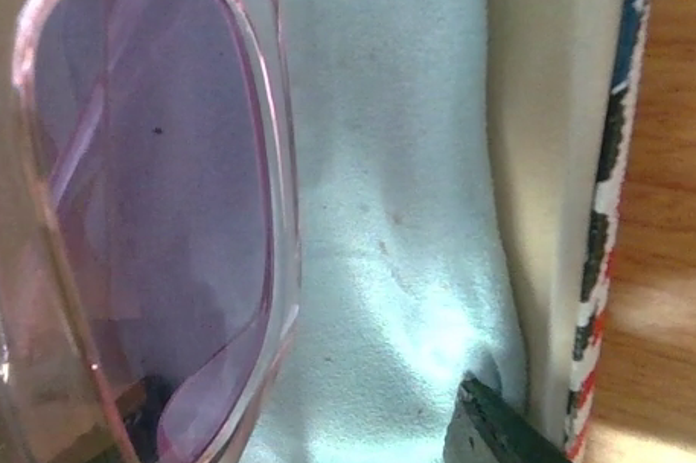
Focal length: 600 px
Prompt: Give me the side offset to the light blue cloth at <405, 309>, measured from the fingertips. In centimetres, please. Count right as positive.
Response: +1.5

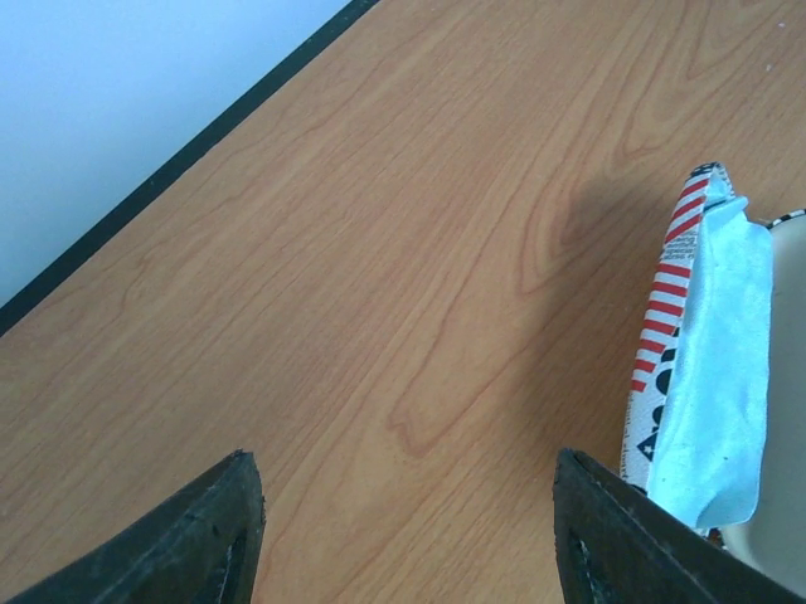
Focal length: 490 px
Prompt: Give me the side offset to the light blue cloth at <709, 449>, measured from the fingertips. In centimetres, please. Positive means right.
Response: +12.0

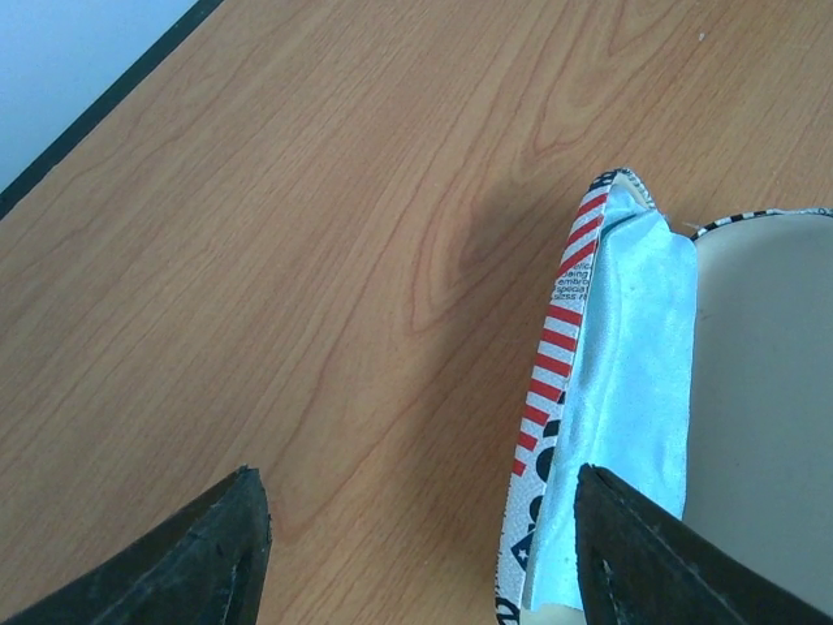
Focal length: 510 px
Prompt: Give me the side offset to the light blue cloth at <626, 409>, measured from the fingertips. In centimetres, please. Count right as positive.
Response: +7.2

